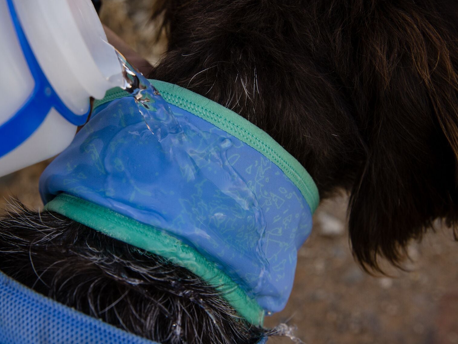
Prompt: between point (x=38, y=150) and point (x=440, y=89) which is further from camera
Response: point (x=440, y=89)

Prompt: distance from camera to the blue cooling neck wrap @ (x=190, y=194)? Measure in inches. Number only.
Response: 13.3

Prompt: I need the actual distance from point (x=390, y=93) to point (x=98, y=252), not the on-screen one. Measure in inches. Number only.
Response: 7.3

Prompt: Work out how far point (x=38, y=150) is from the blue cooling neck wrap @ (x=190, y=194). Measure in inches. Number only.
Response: 3.1

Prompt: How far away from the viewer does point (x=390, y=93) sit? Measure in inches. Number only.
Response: 14.7

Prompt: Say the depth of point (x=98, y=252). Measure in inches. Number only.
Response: 13.4

